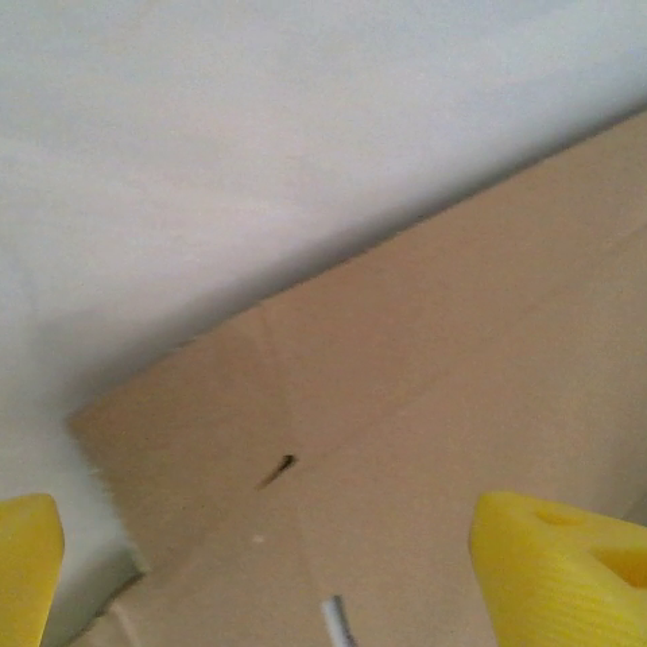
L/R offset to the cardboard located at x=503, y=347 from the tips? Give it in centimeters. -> 9.1 cm to the right.
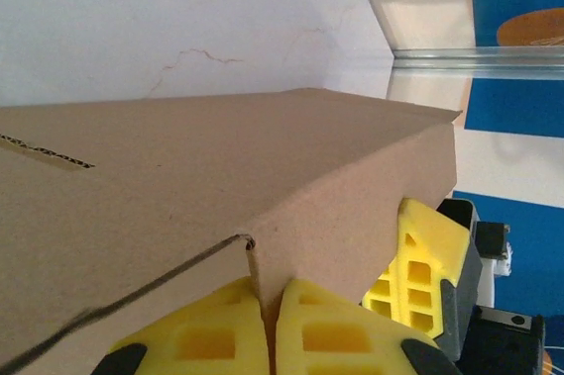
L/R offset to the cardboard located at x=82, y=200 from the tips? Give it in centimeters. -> 4.6 cm to the left.
